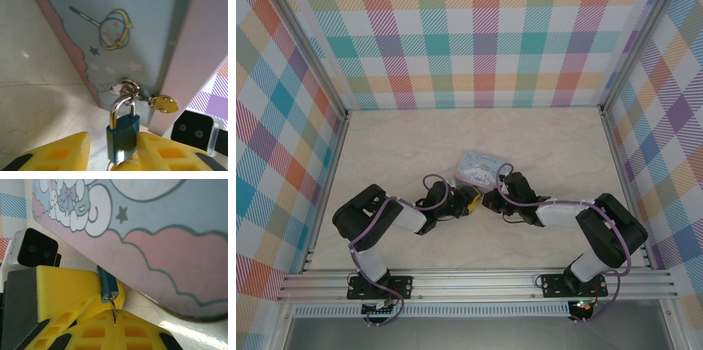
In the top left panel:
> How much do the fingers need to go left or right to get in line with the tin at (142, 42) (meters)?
It comes to 0.011 m to the right.
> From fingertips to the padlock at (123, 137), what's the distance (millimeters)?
I estimate 9 mm.
